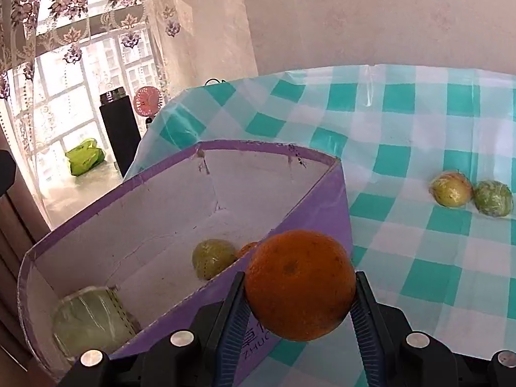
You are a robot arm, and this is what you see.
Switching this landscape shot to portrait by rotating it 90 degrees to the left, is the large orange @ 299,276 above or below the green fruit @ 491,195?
below

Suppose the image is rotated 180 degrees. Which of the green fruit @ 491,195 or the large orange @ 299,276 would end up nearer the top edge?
the large orange

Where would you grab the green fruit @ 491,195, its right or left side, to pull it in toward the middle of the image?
left

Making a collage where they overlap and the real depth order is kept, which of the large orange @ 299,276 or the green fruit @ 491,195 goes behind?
the green fruit

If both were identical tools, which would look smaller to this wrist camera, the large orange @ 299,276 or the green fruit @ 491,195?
the green fruit

